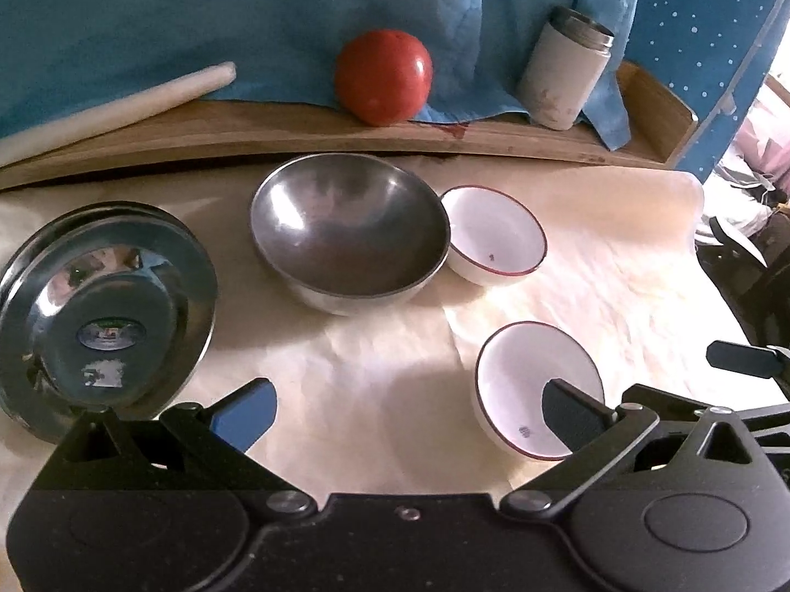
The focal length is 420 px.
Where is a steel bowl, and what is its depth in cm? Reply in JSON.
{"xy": [354, 231], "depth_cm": 27.5}
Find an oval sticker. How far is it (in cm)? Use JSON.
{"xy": [109, 333], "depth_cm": 20.1}
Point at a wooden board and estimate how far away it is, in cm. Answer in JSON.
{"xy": [198, 129], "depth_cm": 24.3}
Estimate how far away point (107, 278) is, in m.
0.218
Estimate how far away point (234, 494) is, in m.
0.056
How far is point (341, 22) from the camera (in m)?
0.254
